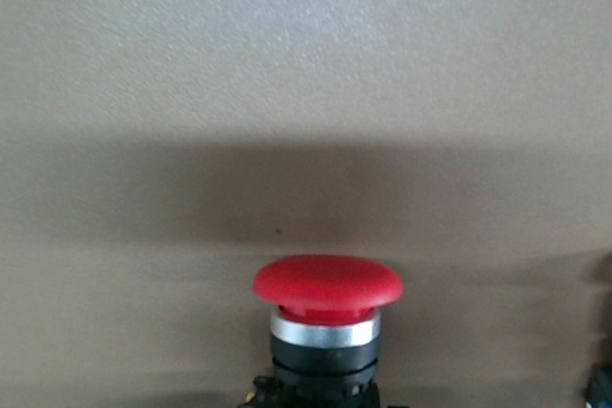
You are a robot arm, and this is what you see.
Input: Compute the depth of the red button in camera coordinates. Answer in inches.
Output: 5.0 inches
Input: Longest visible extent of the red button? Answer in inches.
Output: 1.5 inches
